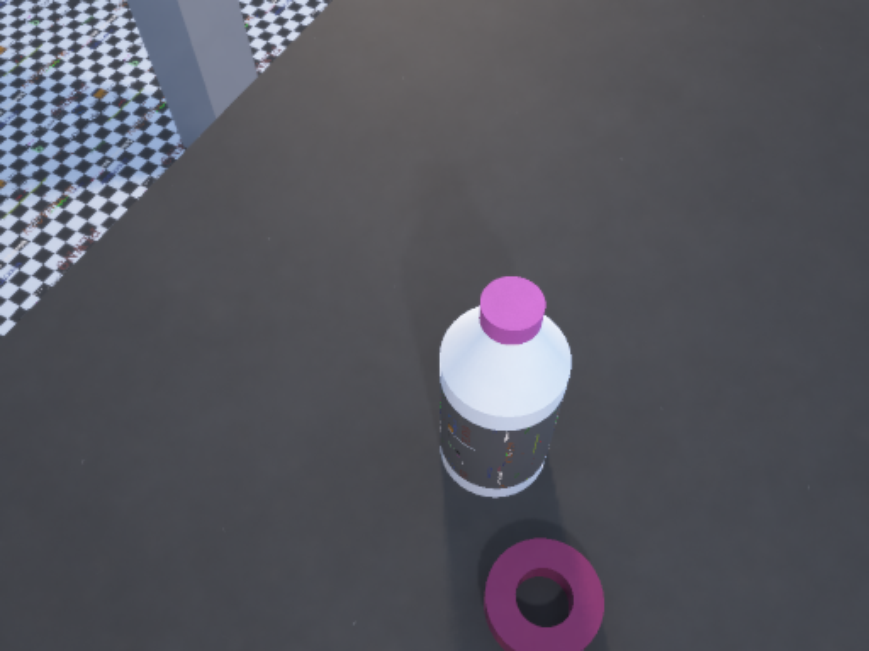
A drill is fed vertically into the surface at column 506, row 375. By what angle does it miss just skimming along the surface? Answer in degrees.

32

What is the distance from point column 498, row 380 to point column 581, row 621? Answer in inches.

6.0

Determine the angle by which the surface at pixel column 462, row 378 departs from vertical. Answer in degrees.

32

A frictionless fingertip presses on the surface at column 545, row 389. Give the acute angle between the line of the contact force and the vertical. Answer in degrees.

58

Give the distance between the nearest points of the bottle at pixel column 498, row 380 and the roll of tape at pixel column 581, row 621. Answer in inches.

1.3

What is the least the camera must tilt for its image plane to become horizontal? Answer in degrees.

32

